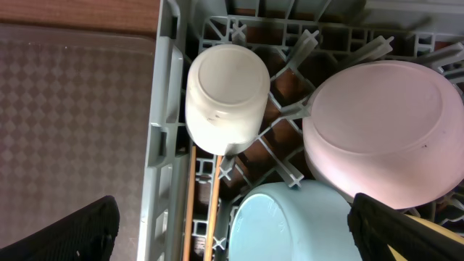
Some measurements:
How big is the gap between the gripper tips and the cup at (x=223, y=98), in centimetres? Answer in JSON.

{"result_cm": 8.3}

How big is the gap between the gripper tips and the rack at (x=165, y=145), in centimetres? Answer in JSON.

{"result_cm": 11.1}

